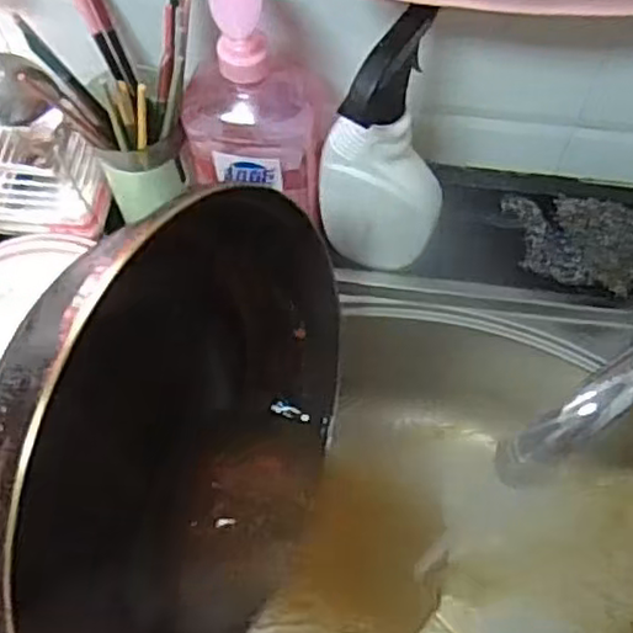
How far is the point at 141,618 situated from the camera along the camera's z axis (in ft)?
1.693

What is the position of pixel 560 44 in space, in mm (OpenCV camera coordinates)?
(171, -190, 543)

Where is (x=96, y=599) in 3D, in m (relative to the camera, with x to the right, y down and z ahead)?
(-0.140, 0.179, 0.506)

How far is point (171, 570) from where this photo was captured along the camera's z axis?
541mm

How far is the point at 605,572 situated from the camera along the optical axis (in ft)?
2.427

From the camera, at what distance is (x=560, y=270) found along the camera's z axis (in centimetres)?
63.7

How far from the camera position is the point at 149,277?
524 millimetres

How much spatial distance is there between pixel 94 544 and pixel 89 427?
75mm

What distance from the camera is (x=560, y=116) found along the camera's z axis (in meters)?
0.602

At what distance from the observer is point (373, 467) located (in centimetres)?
79.3

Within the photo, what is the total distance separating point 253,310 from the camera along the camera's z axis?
57.5 centimetres

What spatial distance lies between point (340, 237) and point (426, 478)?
0.282 m

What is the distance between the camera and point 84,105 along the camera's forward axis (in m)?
0.553

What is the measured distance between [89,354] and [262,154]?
18.0 centimetres

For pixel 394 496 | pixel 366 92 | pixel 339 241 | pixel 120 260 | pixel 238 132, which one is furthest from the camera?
pixel 394 496

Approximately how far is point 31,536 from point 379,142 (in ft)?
1.094

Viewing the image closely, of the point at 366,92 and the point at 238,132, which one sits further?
the point at 238,132

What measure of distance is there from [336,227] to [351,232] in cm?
1.3

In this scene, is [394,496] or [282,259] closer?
[282,259]

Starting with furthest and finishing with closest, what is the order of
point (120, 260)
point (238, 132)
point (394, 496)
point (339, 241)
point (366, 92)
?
point (394, 496), point (339, 241), point (238, 132), point (366, 92), point (120, 260)

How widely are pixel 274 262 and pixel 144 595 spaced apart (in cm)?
24.2

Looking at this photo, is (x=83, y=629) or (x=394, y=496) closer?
(x=83, y=629)

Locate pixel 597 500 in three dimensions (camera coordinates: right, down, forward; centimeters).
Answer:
(27.0, 17.6, 75.3)
